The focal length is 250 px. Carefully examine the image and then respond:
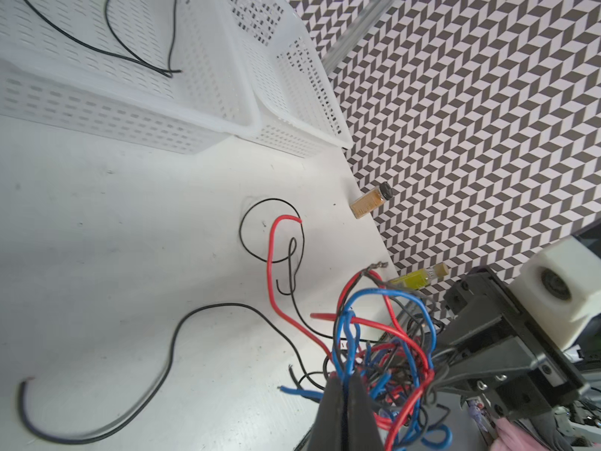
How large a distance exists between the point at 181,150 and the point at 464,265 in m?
0.669

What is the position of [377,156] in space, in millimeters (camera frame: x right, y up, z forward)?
(240, 191, 755)

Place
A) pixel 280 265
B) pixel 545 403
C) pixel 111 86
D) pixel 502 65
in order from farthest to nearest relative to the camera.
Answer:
pixel 502 65
pixel 280 265
pixel 111 86
pixel 545 403

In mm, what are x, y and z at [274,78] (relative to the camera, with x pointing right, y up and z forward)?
(-56, 339, 676)

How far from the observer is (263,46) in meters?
0.666

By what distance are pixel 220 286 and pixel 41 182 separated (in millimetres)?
186

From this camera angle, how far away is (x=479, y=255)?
0.594 metres

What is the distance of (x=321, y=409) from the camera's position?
2.60 inches

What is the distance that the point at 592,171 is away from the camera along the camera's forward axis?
1.483ft

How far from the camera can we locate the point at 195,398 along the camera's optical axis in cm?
26.3

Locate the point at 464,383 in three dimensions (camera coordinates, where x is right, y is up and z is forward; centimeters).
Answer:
(11.9, -10.8, 16.2)

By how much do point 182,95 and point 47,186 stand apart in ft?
0.736

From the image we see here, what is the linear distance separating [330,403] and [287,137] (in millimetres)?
433

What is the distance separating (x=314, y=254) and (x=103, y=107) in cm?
33.2

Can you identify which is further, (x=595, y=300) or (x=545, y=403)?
(x=545, y=403)

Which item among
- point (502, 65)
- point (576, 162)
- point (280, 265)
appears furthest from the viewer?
point (502, 65)

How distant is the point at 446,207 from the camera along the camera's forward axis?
2.103 feet

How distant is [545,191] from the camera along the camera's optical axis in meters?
0.503

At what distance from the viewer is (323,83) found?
62.7cm

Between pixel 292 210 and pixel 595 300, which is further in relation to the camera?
pixel 292 210

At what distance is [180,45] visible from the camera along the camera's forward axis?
459mm

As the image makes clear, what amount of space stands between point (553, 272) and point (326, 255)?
395 mm
